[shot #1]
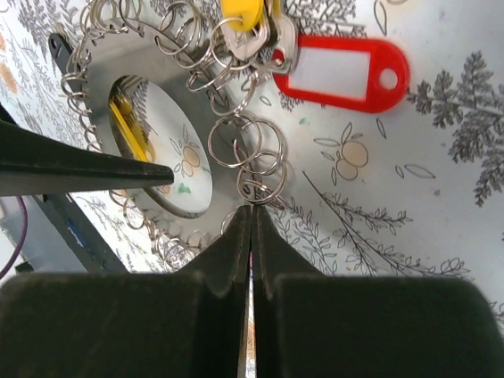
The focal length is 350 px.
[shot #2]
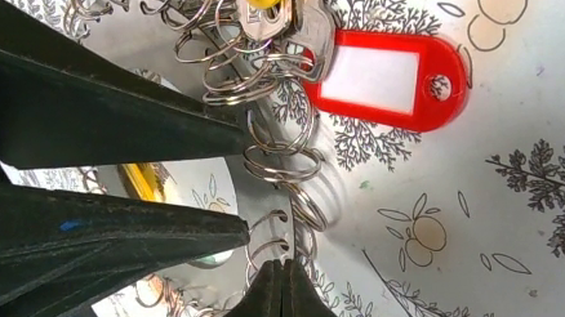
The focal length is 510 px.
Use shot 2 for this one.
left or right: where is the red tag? Right
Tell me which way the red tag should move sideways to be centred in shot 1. Left
